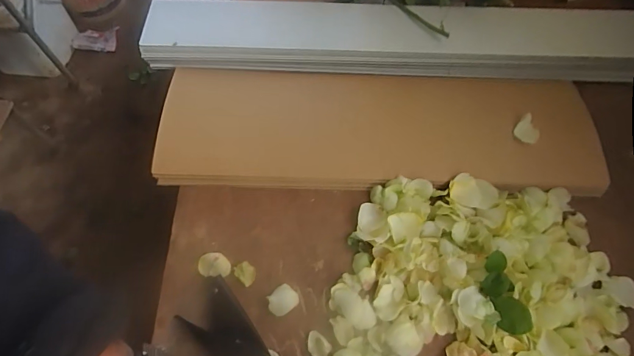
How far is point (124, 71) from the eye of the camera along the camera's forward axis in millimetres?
1530

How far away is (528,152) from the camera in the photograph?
589 mm

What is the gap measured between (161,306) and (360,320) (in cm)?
26.1

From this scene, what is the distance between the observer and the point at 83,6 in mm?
1522

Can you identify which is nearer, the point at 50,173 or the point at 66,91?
the point at 50,173

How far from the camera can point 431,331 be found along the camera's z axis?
50.2 cm

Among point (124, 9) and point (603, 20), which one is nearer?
point (603, 20)

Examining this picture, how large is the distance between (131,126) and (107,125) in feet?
0.28

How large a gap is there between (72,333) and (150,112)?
4.353ft

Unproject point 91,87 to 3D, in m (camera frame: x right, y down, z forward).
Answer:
(-0.865, -0.347, 1.476)

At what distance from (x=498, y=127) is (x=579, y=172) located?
131 millimetres

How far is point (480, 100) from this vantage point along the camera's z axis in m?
0.64

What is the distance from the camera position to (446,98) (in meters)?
0.65

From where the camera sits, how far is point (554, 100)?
632 millimetres

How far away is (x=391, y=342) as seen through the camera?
0.49 meters

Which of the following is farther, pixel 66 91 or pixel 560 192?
pixel 66 91

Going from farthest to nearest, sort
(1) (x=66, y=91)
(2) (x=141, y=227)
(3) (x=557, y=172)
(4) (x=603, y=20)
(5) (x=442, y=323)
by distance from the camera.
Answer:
(1) (x=66, y=91) > (2) (x=141, y=227) > (4) (x=603, y=20) > (3) (x=557, y=172) > (5) (x=442, y=323)

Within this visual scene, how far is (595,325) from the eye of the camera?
1.645 feet

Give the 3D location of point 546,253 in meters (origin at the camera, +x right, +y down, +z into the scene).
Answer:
(0.306, 0.101, 0.515)

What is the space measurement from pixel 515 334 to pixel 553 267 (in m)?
0.11

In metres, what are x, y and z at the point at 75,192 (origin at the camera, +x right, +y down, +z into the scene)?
(-0.811, 0.050, 1.298)

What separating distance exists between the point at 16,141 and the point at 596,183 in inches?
64.93

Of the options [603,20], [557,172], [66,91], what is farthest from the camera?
[66,91]
